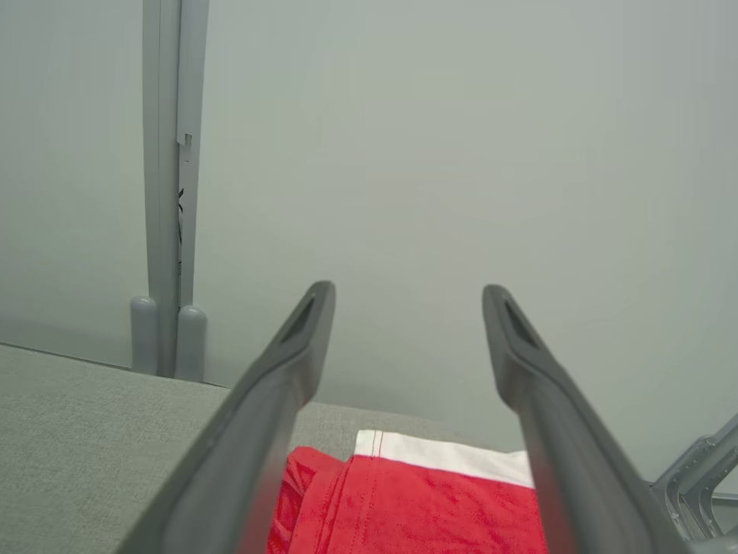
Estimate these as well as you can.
Quick one: how much further out is the point at (407, 343) than the point at (440, 148) in centimeters?
17.0 cm.
Depth of the point at (126, 194) from the viewer in centimeters?
53.4 cm.
i need the depth for the point at (410, 245)
I need it in centimeters.
55.5 cm.
Depth reading at the point at (426, 218) in centimeters?
53.2 cm.
How far back from the lens is the point at (297, 137) in centimeters?
48.5 cm.
